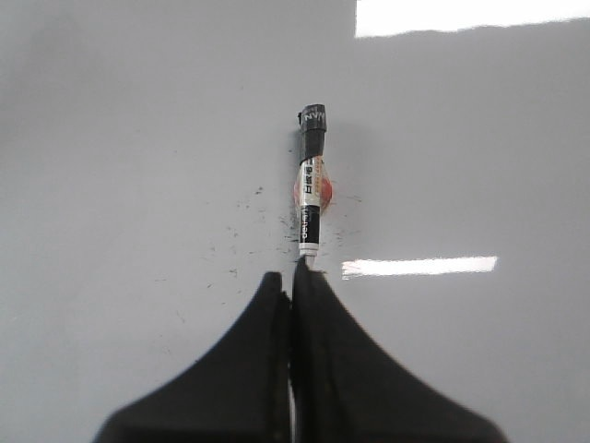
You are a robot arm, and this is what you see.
Q: Can you tell how far the point at (250, 55) is from the camera, in cm? Roughly is fine.
A: 39cm
Q: Can you tell how far the point at (134, 117) is from the camera, in cm? Roughly is fine.
A: 38cm
Q: Can you tell how far the point at (495, 382) is from the camera, in cm? Roughly is fine.
A: 33cm
Q: Can you tell how far the point at (89, 246) is from the camera, in cm? Roughly is fine.
A: 36cm
Q: Can you tell how far the point at (423, 358) is from the camera, in cm? Roughly is fine.
A: 33cm
Q: Can you tell how far the point at (292, 51) is from the camera, in cm? Roughly is fine.
A: 38cm
Q: How far away does the point at (143, 369) sit from the point where this was shot, in cm? Roughly is fine.
A: 33cm
Q: Tell me how far it is between the point at (134, 117) and the point at (423, 358). Answer in cm. Roughly is fine.
A: 30cm
